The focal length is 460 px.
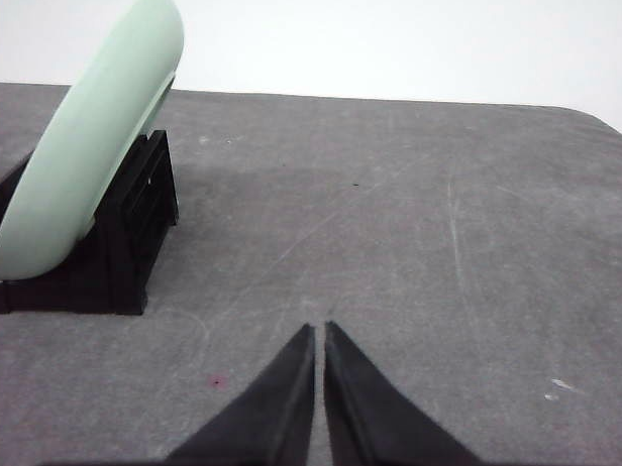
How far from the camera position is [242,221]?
1.273 ft

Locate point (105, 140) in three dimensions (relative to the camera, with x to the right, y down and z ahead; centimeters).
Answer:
(-9.5, -4.3, 21.5)

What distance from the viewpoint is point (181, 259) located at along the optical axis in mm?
340

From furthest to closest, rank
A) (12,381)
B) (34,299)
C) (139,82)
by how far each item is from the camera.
(34,299)
(12,381)
(139,82)

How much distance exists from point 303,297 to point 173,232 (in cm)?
12.8

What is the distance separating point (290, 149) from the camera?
0.519 metres

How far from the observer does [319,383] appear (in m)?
0.249

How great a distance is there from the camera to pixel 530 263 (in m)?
0.353

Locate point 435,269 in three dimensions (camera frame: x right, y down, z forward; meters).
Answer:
(0.094, 0.028, 0.342)

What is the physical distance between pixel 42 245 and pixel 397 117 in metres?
0.498

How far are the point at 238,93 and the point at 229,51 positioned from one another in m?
0.058

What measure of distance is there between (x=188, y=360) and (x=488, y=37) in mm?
606

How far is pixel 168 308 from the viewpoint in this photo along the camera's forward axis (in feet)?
0.974

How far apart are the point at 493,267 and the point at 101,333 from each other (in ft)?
0.901

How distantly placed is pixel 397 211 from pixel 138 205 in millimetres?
224

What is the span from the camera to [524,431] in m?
0.233

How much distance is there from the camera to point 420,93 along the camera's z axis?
0.683m

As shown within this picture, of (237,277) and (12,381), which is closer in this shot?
(12,381)

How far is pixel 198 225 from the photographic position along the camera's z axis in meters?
0.379

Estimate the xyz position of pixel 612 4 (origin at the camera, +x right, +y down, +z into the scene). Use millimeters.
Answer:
(413, -314, 615)

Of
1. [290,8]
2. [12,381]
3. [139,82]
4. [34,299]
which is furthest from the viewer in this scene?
[290,8]

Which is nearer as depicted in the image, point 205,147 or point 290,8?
point 205,147

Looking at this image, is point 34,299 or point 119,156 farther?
point 34,299
